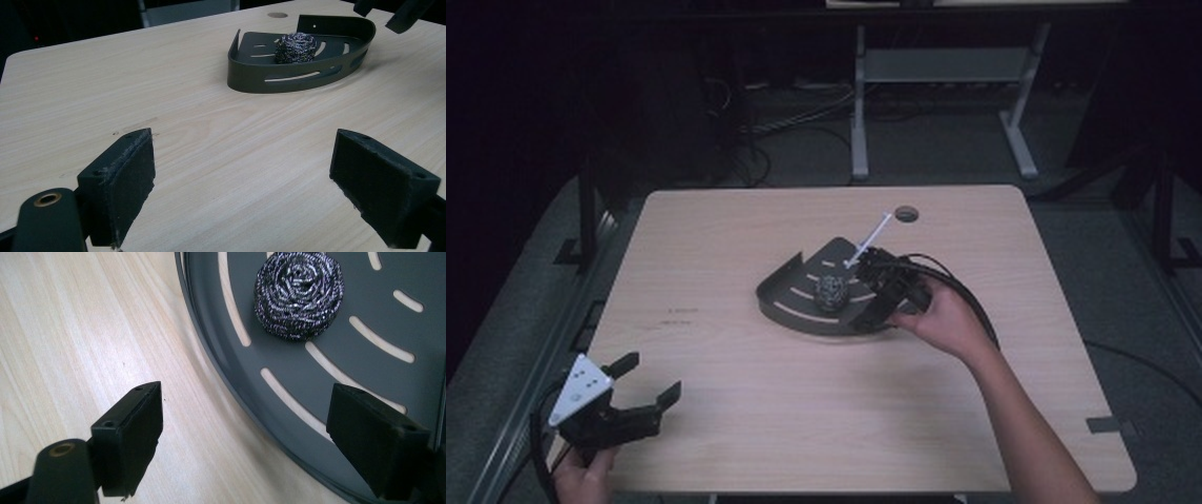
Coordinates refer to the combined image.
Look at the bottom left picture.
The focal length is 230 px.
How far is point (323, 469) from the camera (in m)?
0.17
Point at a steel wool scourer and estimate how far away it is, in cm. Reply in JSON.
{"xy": [299, 294], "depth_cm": 14.2}
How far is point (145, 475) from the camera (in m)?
0.17
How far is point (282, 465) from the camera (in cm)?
16.8
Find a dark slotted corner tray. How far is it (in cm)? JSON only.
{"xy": [306, 376], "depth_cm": 17.4}
